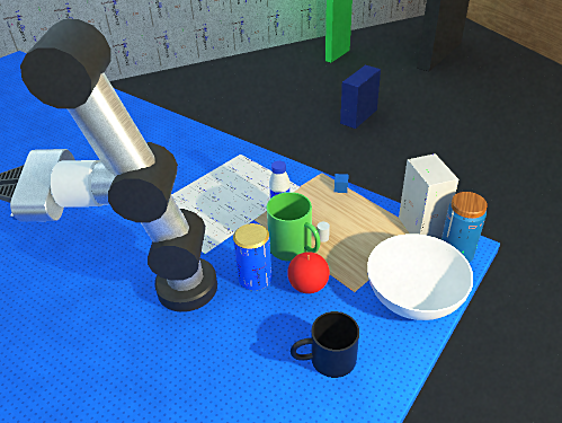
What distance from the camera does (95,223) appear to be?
1.178 meters

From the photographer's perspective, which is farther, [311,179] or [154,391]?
[311,179]

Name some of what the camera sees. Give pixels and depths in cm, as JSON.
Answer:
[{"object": "bowl", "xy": [419, 276], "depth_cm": 101.5}, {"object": "jar", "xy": [465, 222], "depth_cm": 96.1}, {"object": "mug", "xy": [332, 337], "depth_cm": 91.8}, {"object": "box", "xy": [427, 195], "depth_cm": 99.8}]

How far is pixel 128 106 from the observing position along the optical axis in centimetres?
157.1

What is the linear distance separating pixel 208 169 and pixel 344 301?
0.527 meters

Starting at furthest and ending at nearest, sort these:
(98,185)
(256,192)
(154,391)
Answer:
(256,192) > (154,391) > (98,185)

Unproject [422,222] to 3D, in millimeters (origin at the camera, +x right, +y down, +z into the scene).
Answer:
(289, 23, 1045)

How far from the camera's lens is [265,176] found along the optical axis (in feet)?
4.224

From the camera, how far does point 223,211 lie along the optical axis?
3.914 feet

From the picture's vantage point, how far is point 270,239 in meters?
1.060

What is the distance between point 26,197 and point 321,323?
0.503 m

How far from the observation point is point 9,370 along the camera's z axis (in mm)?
905

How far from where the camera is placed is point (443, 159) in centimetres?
278.3

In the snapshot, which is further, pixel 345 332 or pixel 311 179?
pixel 311 179

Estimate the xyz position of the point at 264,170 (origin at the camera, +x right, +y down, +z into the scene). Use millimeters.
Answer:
(-41, -102, 1305)

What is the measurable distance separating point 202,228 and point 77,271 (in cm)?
30.4

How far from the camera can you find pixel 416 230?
108.0 centimetres

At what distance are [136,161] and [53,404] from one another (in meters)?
0.414
